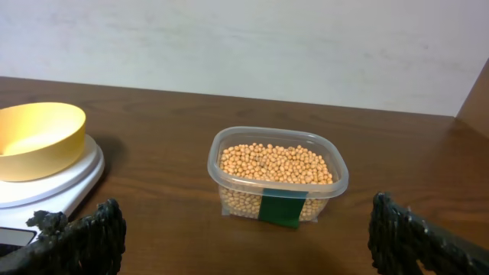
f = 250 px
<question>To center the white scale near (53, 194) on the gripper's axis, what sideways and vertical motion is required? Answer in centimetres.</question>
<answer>Left 21.0 centimetres and down 10.1 centimetres.</answer>
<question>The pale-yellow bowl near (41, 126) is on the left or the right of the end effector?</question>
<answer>Left.</answer>
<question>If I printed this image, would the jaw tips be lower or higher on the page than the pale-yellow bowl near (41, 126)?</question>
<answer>Lower.</answer>
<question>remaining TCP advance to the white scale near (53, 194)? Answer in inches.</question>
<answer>Approx. 5.8 inches.</answer>
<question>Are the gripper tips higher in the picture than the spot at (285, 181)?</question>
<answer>No.</answer>
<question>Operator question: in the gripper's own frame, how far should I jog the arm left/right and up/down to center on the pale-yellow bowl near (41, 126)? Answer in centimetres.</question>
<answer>Left 26.6 centimetres and down 5.1 centimetres.</answer>
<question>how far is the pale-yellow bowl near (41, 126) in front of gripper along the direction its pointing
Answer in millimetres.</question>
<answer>Approx. 226 millimetres.</answer>
